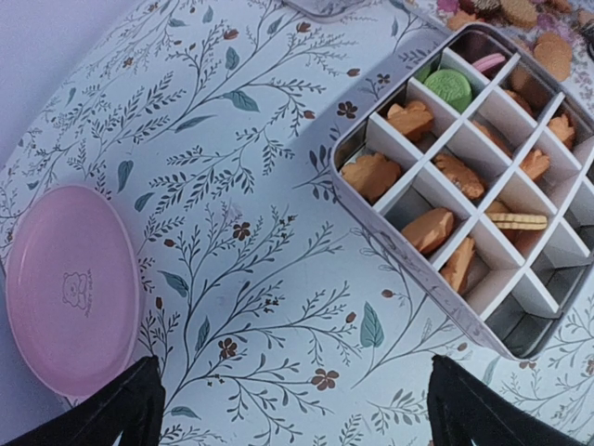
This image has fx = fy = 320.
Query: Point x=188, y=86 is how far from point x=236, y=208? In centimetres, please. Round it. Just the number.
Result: 13
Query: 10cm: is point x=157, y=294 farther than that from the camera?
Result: Yep.
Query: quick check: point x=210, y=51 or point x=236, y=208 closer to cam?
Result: point x=236, y=208
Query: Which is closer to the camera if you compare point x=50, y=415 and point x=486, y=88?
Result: point x=486, y=88
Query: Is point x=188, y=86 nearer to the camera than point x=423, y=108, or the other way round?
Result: point x=423, y=108
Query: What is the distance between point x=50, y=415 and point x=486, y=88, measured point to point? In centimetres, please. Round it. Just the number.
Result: 52
